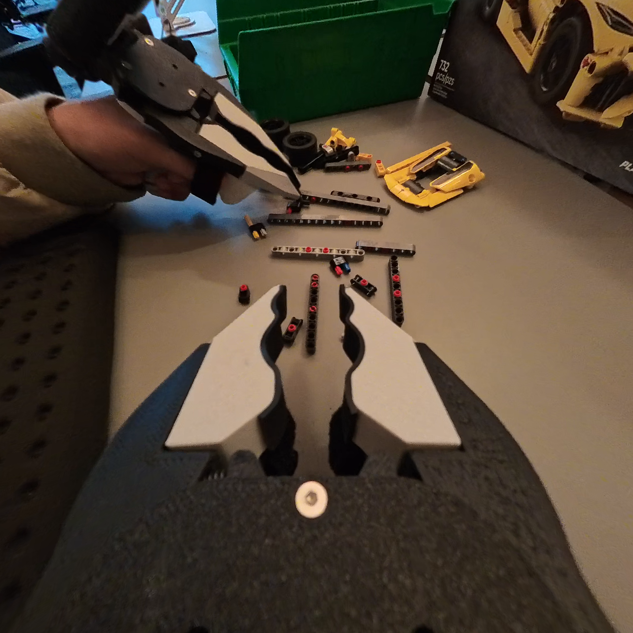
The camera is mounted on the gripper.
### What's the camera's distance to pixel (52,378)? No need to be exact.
18 cm

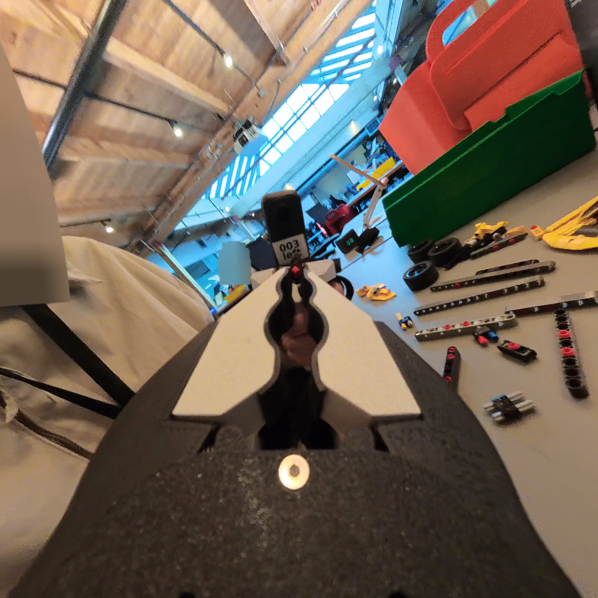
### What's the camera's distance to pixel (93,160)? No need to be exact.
310 cm

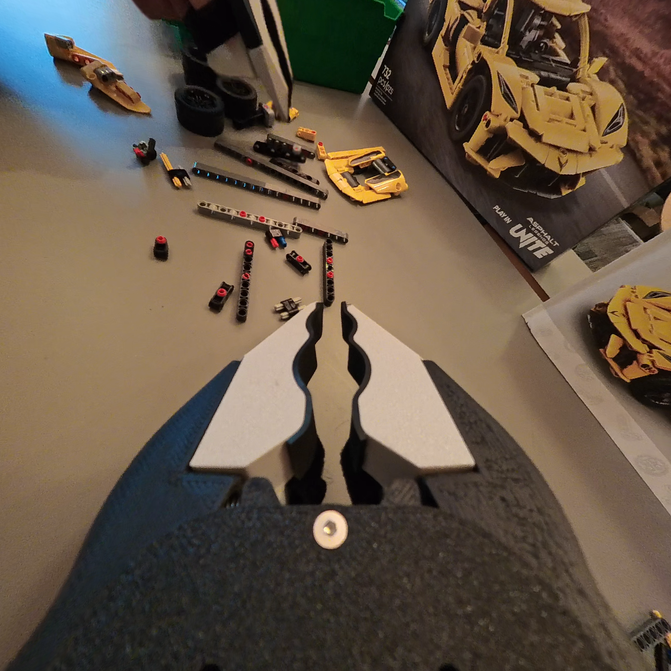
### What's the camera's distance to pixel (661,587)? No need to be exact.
22 cm

